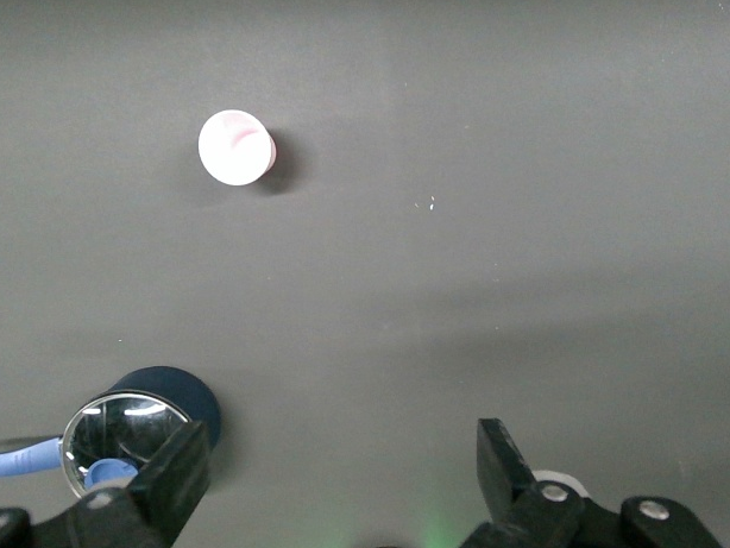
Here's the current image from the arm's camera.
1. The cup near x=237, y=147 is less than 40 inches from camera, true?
Yes
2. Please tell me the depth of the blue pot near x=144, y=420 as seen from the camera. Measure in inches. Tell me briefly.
The depth of the blue pot near x=144, y=420 is 22.1 inches.
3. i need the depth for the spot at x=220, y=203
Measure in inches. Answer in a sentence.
In this image, the depth of the spot at x=220, y=203 is roughly 22.8 inches.
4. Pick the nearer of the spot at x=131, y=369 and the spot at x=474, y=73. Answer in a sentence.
Of the spot at x=131, y=369 and the spot at x=474, y=73, the shallower in depth is the spot at x=474, y=73.
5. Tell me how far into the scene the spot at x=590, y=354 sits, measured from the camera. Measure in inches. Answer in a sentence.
The camera's distance to the spot at x=590, y=354 comes out to 24.3 inches.
